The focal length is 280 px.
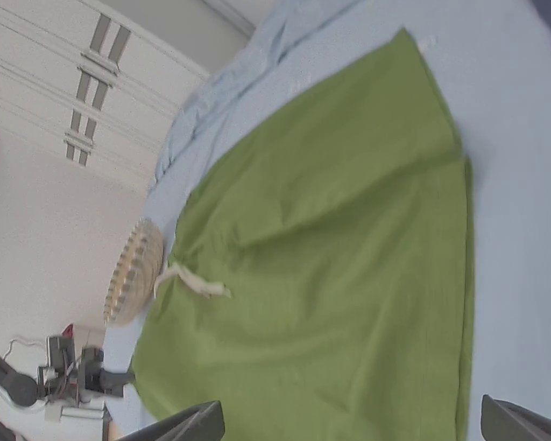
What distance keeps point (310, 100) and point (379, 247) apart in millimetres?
279

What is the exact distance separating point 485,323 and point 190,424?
0.145m

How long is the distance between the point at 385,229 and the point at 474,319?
8.6 centimetres

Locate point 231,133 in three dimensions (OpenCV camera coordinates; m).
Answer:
(-0.103, -0.198, 0.646)

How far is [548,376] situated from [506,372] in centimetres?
2.2

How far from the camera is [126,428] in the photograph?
503 mm

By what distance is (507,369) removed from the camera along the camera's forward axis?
0.304 feet

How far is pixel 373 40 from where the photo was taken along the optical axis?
35.9 cm

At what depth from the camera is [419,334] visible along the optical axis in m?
0.134

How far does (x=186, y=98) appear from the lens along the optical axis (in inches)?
60.98

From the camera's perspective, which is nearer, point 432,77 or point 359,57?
point 432,77

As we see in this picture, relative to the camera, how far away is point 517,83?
156mm

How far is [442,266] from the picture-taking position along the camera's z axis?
5.57 inches

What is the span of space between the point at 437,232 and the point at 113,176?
2.663m

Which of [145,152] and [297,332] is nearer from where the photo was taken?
[297,332]

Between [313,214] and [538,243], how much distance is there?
162 millimetres

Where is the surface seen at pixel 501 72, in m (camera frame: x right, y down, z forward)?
(0.176, -0.133, 0.172)

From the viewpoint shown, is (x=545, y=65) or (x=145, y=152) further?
(x=145, y=152)

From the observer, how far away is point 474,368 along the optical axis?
10.6 cm

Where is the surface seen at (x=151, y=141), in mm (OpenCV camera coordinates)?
(-855, -542, 1900)

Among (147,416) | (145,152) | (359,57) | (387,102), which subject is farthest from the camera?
(145,152)

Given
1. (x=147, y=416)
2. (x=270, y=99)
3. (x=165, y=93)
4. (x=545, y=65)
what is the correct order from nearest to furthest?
(x=545, y=65) → (x=147, y=416) → (x=270, y=99) → (x=165, y=93)

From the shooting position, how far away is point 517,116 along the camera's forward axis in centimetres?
14.7
